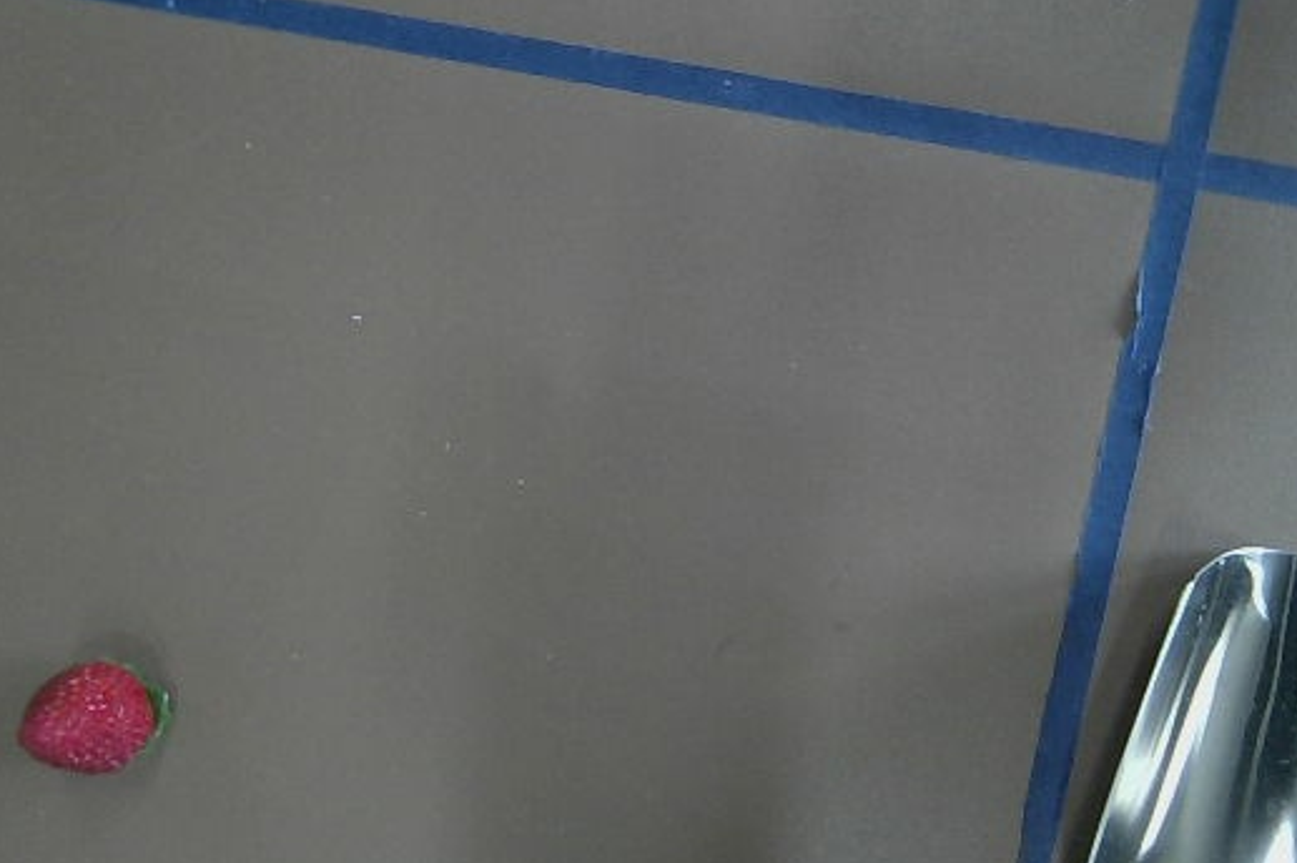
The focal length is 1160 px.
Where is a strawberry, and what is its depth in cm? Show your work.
Location: (91, 716)
Endpoints: (43, 686), (139, 750)
Apparent size = √((139 - 43)² + (750 - 686)²) = 115 px
Physical size ≈ 3.1 cm
Depth = focal length · physical size / apparent size = 1160 · 3.1 / 115 = 31.3 cm
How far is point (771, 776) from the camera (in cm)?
31.8
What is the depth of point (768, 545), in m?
0.317
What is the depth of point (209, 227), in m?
0.334
